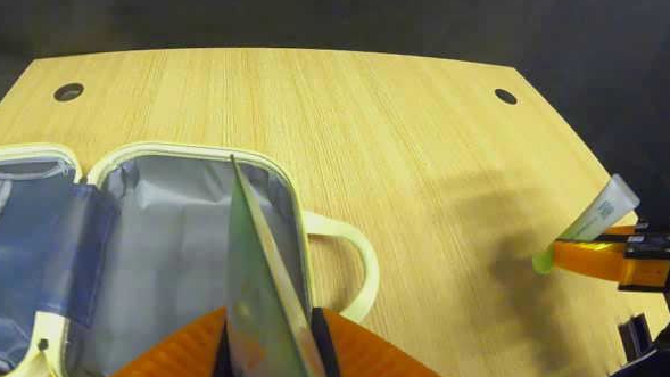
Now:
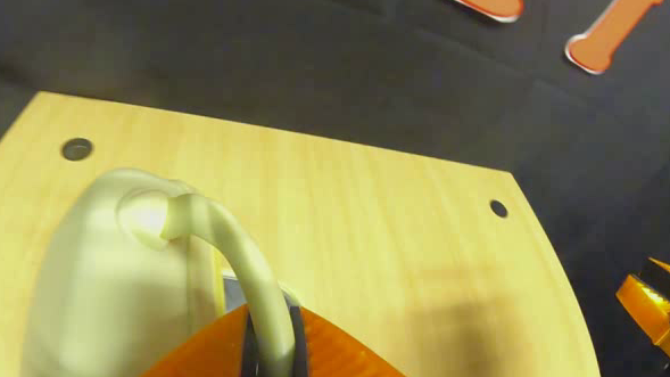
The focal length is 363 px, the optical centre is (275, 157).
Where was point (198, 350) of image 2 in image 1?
on the gripper
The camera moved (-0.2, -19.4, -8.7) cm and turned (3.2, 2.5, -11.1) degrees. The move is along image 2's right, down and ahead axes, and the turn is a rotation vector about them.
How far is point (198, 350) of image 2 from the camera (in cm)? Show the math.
Same point in image 1: it moves with the camera, so can't triangulate
Depth by eye ≈ 10.5 cm
